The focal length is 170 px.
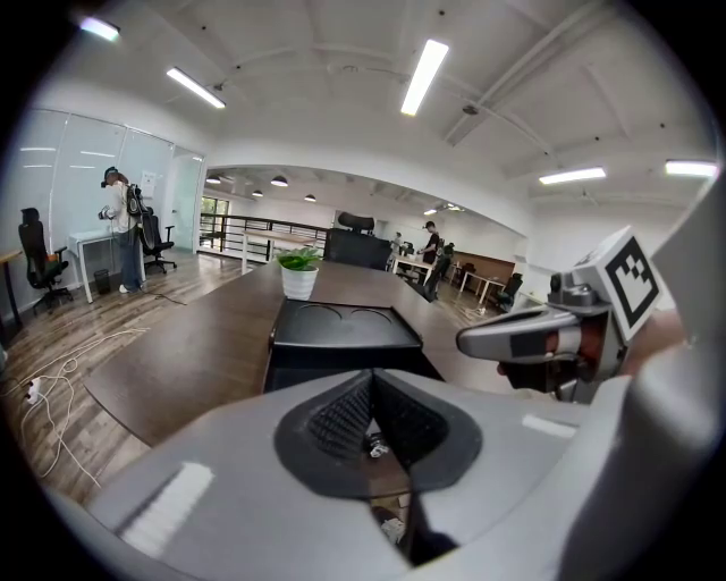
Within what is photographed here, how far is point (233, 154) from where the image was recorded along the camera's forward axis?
7.796ft

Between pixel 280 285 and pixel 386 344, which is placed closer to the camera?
pixel 386 344

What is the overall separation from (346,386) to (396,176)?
11.515ft

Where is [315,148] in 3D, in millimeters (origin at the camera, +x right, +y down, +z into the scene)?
(-925, -2554, 2534)

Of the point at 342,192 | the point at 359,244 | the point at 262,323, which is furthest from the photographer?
the point at 342,192

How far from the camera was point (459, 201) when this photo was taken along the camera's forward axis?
9.984 ft

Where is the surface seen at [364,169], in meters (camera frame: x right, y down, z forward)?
(-0.037, -2.155, 2.744)

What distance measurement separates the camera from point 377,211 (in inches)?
176.87

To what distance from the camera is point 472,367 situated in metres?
0.338

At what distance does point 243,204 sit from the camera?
13.635 feet

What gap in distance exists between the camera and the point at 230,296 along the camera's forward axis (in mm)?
398

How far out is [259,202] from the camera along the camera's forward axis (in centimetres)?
418.7

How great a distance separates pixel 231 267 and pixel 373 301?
3383 millimetres

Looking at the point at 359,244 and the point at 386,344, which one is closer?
the point at 386,344

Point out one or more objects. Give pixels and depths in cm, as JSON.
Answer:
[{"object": "box", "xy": [347, 330], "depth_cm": 27.3}]

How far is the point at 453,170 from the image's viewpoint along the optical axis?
281.3 centimetres

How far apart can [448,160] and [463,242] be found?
2806 millimetres

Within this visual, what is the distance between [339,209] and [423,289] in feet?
11.288
